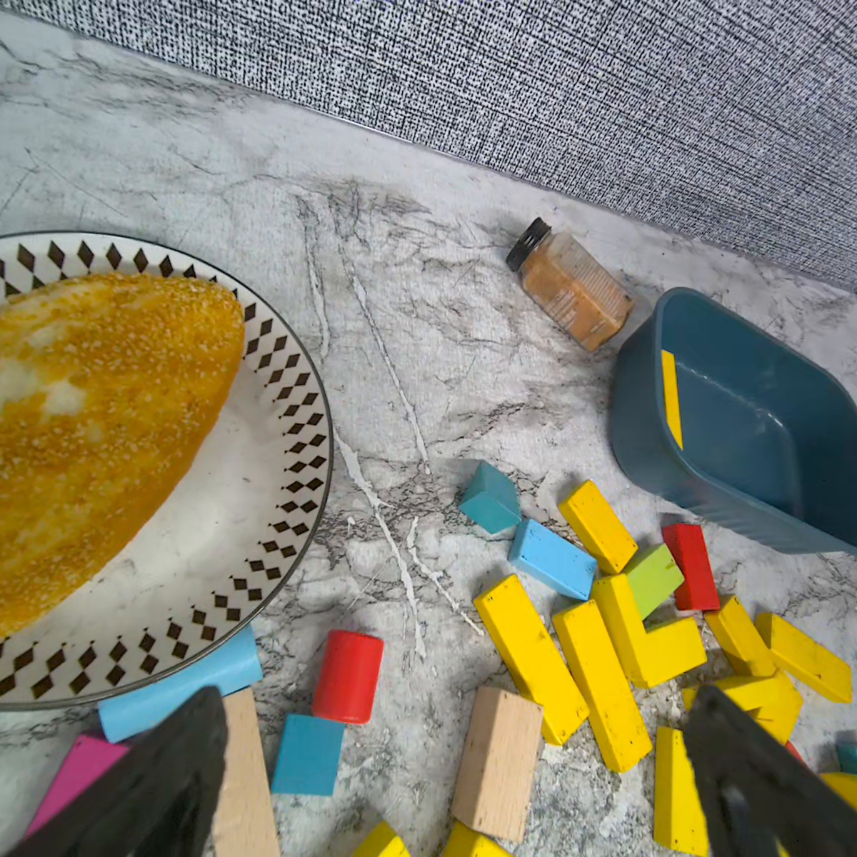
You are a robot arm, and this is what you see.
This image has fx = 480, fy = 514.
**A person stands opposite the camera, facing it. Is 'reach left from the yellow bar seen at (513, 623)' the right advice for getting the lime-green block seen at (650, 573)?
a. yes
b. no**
a

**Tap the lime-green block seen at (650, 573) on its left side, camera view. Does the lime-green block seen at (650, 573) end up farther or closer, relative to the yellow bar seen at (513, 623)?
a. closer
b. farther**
b

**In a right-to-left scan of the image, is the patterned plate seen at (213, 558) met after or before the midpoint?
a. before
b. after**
b

